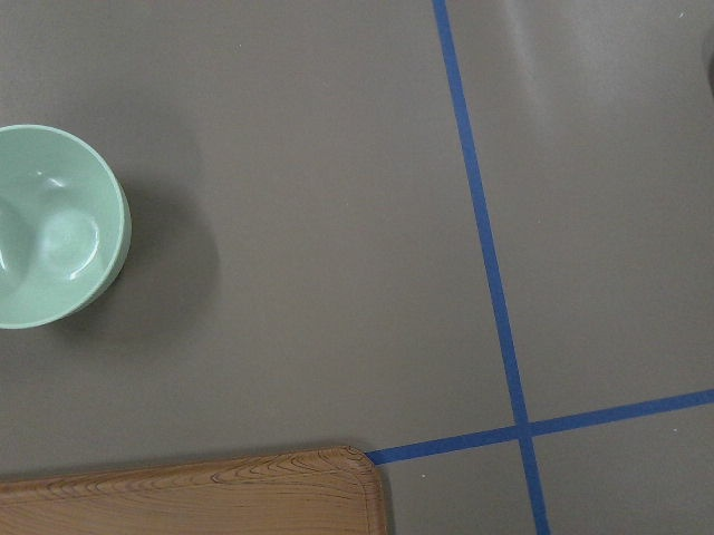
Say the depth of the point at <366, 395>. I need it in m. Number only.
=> 0.380
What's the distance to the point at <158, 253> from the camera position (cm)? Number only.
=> 38.9
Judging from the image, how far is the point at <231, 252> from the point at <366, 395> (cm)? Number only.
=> 14.6
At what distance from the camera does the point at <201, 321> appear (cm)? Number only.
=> 38.4
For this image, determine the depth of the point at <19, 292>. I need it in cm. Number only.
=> 36.6
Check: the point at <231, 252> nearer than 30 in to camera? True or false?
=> true
